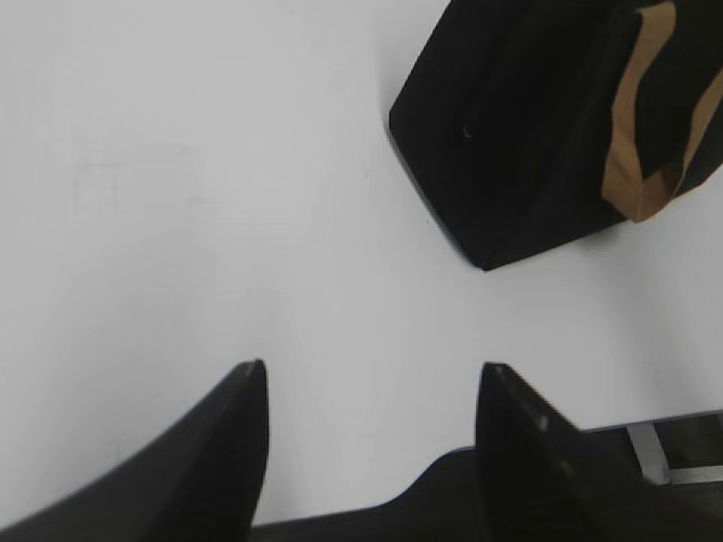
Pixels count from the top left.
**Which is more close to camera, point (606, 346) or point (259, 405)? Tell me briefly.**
Of point (606, 346) and point (259, 405), the shallower in depth is point (259, 405).

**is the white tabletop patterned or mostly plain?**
mostly plain

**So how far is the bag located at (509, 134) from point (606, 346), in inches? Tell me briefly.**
The estimated distance from point (606, 346) to the bag located at (509, 134) is 6.7 in.

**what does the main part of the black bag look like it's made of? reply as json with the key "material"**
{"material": "fabric"}

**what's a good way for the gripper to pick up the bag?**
grab it by the looped strap and lift slowly so it doesn't slip.

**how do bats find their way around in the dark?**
many bats use echolocation, making calls and listening for the echoes.

